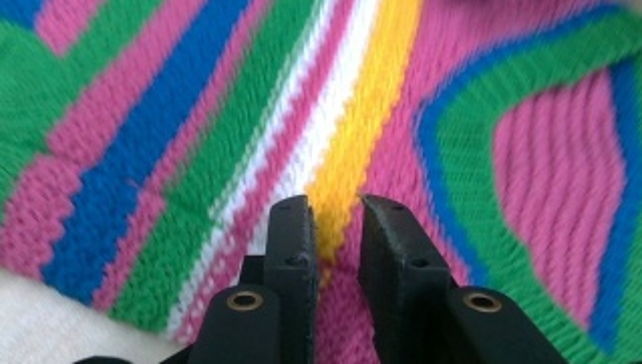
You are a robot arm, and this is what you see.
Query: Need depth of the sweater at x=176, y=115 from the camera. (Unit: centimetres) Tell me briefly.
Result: It's 12.4 centimeters away.
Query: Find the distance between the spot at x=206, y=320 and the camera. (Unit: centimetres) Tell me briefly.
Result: It's 6.2 centimeters away.
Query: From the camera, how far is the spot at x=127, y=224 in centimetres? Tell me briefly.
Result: Looks like 11.0 centimeters.
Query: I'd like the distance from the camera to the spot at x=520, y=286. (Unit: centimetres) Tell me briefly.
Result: It's roughly 12.5 centimeters from the lens.
